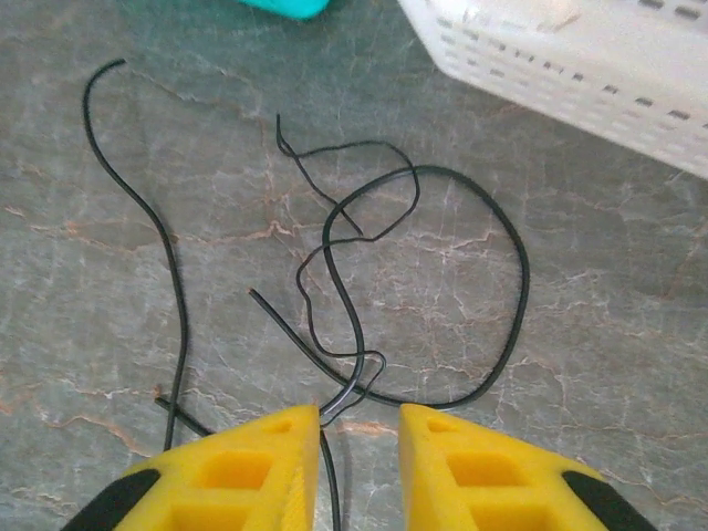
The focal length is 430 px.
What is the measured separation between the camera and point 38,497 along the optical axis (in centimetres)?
21.8

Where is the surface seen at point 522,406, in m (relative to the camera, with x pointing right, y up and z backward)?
(0.071, -0.062, -0.185)

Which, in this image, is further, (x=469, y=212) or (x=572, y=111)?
(x=469, y=212)

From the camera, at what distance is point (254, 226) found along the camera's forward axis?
22.4 cm

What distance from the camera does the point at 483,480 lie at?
0.235 feet

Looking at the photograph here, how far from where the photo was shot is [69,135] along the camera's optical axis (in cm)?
25.8

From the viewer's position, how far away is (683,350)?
17.7 centimetres

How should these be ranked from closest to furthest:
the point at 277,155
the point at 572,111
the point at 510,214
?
the point at 572,111
the point at 510,214
the point at 277,155

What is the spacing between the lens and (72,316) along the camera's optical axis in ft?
0.769

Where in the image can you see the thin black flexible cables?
(524, 290)

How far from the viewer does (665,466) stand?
0.561 ft

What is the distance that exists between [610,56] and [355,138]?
0.138 meters

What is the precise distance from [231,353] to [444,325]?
104mm

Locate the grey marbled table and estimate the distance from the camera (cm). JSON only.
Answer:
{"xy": [620, 332], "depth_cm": 18.3}

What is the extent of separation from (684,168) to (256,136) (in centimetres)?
20.3

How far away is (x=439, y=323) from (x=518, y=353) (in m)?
0.036

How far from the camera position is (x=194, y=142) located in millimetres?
240

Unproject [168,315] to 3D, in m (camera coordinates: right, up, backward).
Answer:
(-0.098, -0.028, -0.224)

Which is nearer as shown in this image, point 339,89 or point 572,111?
point 572,111
